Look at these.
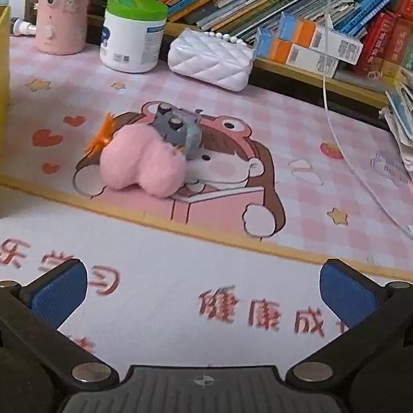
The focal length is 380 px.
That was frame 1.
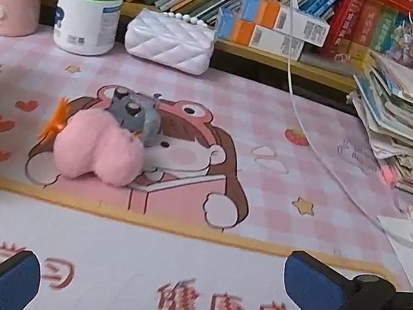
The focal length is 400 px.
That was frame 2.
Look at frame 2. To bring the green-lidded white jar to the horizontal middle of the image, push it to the right.
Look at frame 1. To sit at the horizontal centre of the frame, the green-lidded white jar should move right.
